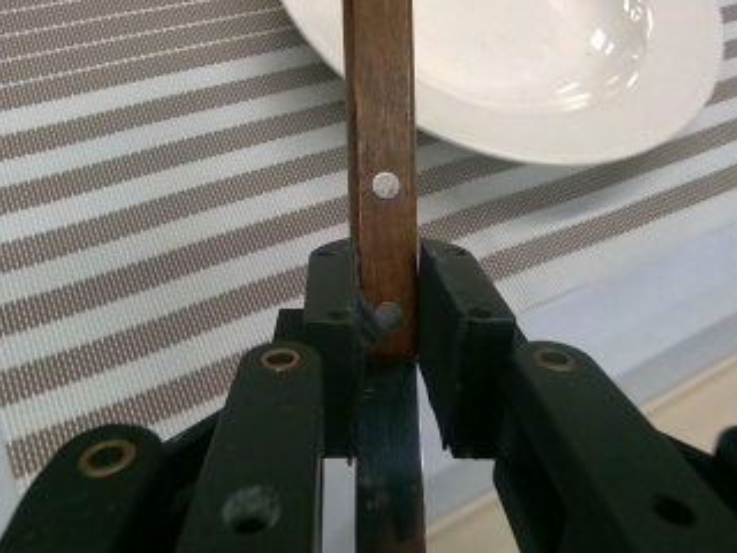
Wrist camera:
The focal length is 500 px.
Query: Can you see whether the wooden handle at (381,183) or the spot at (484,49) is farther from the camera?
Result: The spot at (484,49)
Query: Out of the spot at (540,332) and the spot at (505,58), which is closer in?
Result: The spot at (540,332)
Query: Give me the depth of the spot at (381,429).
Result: 95mm
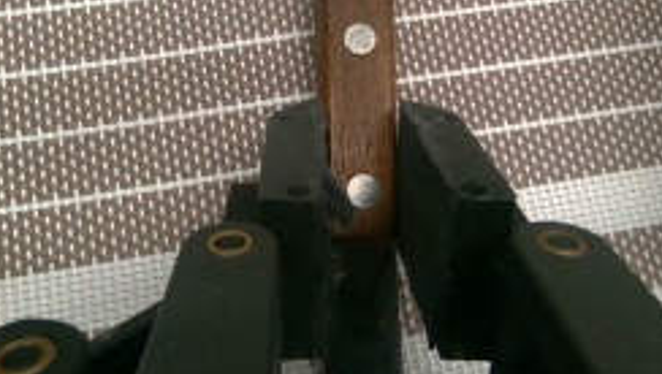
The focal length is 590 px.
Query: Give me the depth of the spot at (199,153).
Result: 110mm
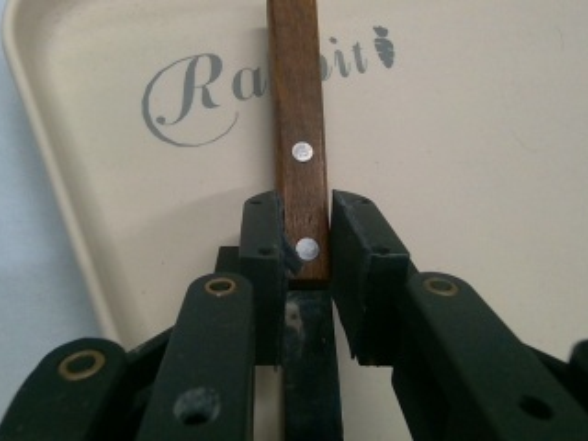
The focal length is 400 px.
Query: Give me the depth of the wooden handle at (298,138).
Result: 102mm
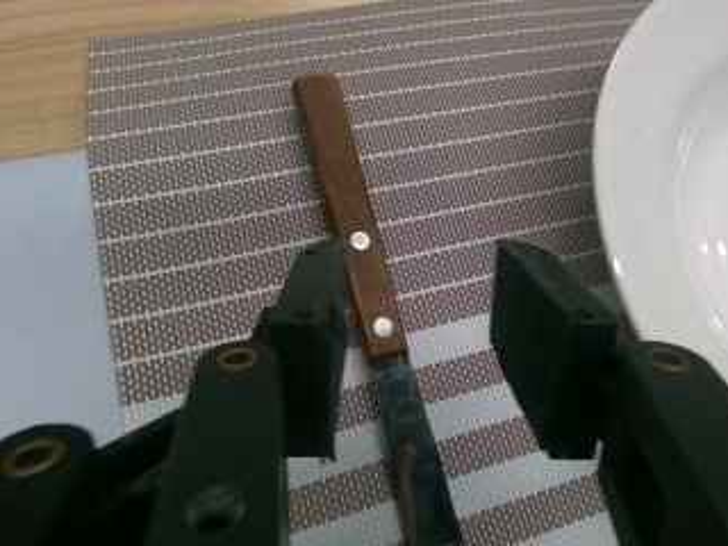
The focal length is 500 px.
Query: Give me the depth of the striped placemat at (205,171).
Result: 167mm
